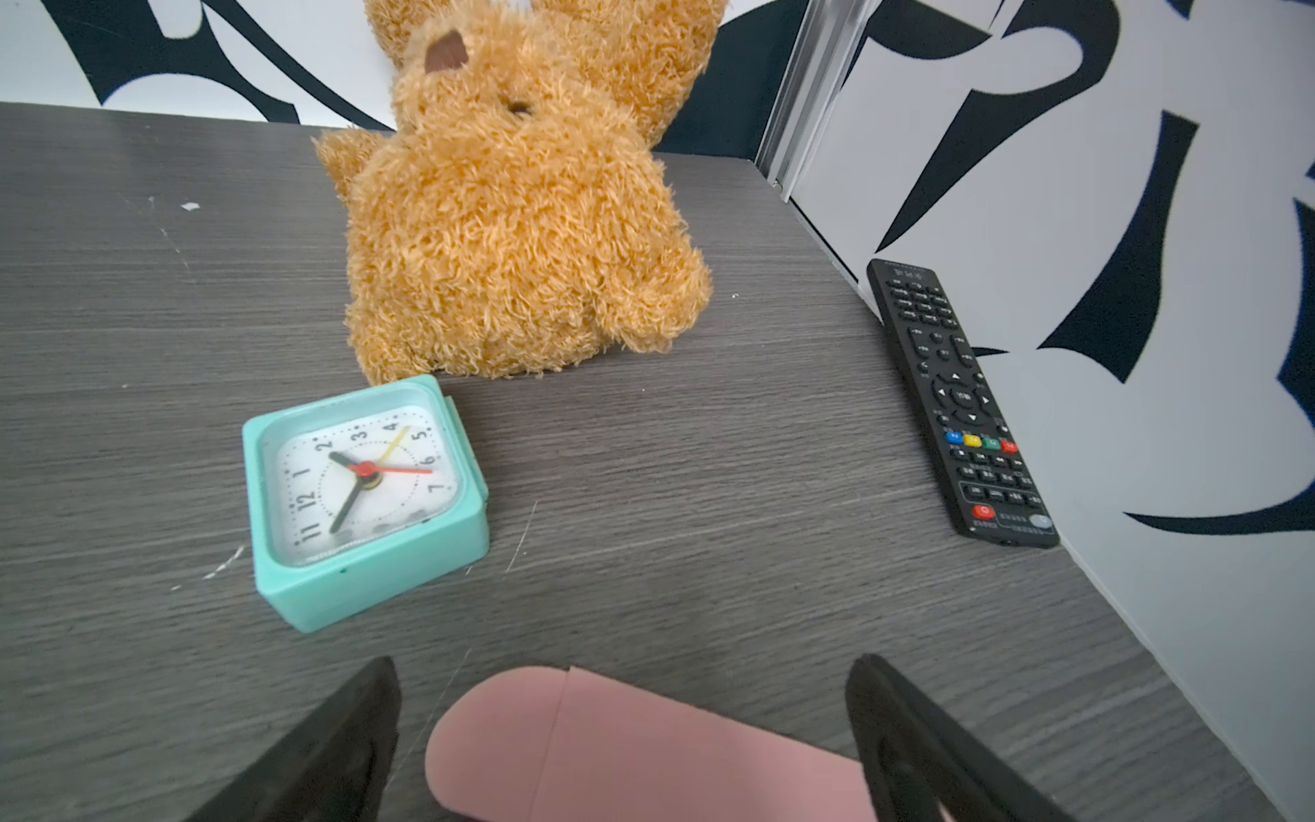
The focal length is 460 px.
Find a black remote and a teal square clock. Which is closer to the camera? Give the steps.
Black remote: at (997, 509), depth ~ 20.3 cm
Teal square clock: at (367, 492), depth ~ 13.9 cm
Compare the depths: 13.9 < 20.3
Closer: teal square clock
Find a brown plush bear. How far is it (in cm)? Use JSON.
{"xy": [522, 255], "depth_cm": 15.1}
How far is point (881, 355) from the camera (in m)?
0.27
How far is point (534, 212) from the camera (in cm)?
14.9
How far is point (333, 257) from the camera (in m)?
0.24
